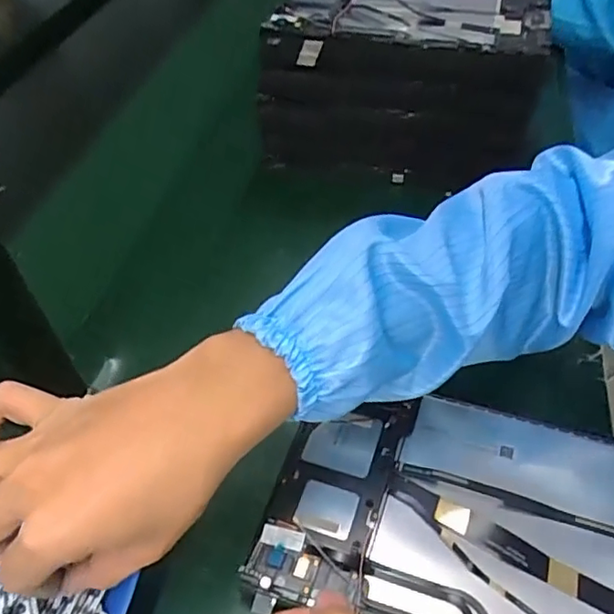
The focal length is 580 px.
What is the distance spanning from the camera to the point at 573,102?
0.766 m

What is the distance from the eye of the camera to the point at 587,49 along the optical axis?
2.229 ft

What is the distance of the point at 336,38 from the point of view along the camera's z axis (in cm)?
49.4

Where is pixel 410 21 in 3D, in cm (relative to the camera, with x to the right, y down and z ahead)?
(9.0, -24.7, 51.2)

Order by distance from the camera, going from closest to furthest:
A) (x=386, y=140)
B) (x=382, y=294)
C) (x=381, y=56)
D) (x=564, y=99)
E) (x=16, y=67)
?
1. (x=382, y=294)
2. (x=381, y=56)
3. (x=386, y=140)
4. (x=564, y=99)
5. (x=16, y=67)

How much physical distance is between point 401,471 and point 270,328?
0.127 metres

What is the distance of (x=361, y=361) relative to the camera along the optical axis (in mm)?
267

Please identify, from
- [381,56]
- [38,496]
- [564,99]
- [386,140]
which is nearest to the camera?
[38,496]

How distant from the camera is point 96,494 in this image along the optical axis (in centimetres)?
23.8

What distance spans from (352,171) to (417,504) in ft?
1.146

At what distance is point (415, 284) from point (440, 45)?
0.958ft

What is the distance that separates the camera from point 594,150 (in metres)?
0.838

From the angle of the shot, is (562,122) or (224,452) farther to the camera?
(562,122)

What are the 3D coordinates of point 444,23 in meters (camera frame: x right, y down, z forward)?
(0.119, -0.243, 0.504)

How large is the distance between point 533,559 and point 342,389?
0.462ft

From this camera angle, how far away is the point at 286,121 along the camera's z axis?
542 mm

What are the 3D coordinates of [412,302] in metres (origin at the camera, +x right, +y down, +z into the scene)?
(0.054, -0.002, 0.291)

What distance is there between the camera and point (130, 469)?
241 mm

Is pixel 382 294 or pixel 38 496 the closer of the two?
pixel 38 496

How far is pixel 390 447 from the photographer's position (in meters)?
0.343

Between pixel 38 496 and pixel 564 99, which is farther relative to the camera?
pixel 564 99

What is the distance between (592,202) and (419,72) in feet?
0.806

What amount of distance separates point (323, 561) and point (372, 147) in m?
0.376
